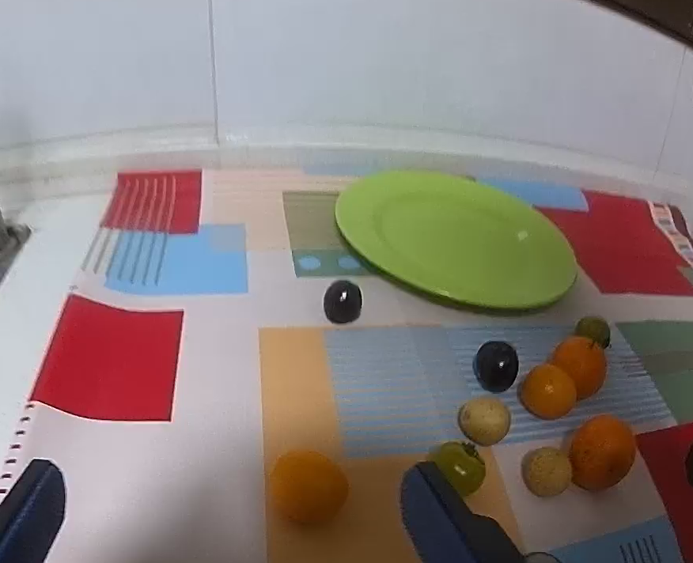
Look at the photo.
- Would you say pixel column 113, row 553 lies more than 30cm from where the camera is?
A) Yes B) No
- B
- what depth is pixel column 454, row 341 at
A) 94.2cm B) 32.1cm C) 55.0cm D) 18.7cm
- B
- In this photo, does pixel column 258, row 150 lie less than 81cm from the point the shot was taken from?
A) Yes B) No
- A
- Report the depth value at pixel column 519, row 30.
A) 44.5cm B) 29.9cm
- A
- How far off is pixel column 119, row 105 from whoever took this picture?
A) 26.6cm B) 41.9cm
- B
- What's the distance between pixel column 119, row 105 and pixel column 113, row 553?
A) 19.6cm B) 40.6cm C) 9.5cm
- B
